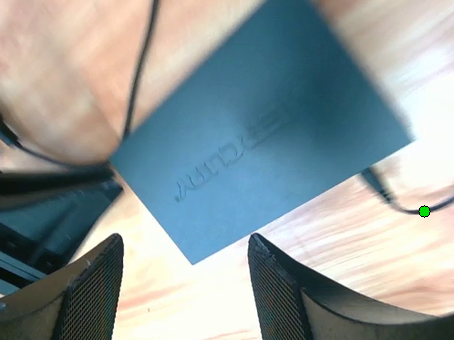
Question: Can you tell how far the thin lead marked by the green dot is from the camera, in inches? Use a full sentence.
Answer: The thin lead marked by the green dot lies at roughly 8 inches from the camera.

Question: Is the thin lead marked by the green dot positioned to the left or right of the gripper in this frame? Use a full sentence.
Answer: With the gripper as reference, the thin lead marked by the green dot sits to the right.

